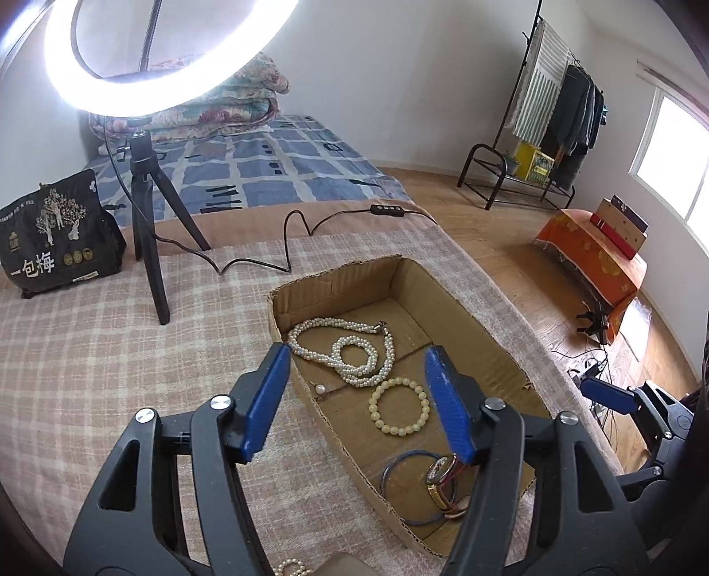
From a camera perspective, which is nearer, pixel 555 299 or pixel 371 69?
pixel 555 299

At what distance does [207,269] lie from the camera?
1.031 ft

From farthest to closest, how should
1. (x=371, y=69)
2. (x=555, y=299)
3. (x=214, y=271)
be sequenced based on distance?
(x=371, y=69)
(x=555, y=299)
(x=214, y=271)

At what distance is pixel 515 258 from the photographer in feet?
4.033

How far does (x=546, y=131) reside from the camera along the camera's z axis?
5.215 ft

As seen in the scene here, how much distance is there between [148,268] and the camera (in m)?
0.231

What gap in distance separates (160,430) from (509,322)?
40.0 cm

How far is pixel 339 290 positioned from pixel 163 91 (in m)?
0.267

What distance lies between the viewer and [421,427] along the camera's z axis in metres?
0.220

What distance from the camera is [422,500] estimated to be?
0.166 metres

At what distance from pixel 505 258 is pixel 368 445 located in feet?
4.083

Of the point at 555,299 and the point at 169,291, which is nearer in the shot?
the point at 169,291

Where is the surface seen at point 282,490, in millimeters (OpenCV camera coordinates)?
(-56, 163, 160)

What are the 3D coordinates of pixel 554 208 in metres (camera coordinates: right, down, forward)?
(2.133, -0.759, 2.298)

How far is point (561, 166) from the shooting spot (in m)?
1.688

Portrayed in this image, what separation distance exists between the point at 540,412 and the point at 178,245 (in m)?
0.483

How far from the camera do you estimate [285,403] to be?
0.717 ft
